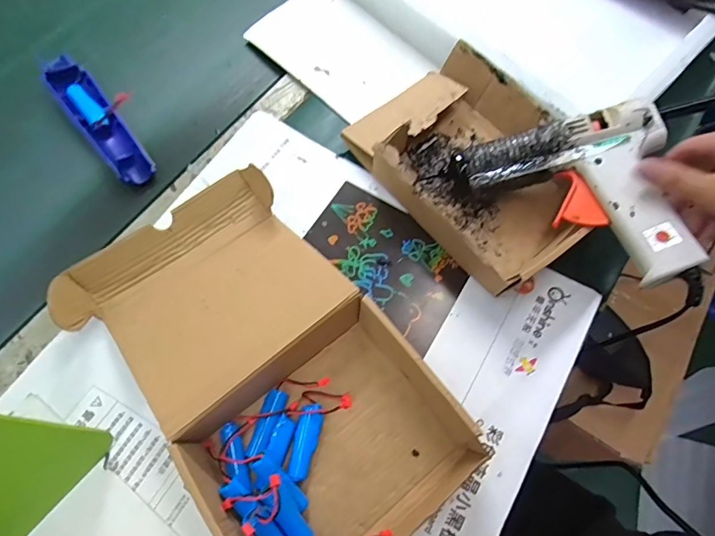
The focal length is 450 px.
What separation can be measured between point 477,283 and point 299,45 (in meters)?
0.313

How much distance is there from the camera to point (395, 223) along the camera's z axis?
414 mm

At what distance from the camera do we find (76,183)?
1.413 feet

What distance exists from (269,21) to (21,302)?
0.362 meters

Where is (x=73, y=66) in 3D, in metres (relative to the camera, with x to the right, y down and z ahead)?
(-0.273, -0.194, 0.459)

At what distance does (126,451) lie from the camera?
339 millimetres

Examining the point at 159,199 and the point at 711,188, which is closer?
the point at 711,188

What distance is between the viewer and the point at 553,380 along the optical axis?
352mm

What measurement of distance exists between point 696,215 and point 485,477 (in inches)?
9.88

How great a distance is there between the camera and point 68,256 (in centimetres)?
40.8

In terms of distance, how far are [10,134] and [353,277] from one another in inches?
14.14

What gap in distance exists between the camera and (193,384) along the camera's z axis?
12.64 inches

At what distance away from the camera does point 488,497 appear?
32.1cm

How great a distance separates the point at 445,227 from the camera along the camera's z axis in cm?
36.2

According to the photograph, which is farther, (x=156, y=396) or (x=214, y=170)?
(x=214, y=170)

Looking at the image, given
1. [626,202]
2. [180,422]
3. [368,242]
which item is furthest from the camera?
[368,242]

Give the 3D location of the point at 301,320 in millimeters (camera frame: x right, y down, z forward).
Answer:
(-41, 40, 341)

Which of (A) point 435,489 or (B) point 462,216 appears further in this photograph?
(B) point 462,216

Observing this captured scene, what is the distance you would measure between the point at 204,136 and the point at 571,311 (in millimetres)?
379

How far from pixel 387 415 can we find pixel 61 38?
0.500 metres

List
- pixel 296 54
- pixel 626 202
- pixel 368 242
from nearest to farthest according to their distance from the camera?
pixel 626 202 → pixel 368 242 → pixel 296 54

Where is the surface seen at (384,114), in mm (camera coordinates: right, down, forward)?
(27, -148, 438)

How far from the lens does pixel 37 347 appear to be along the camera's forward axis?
1.215ft
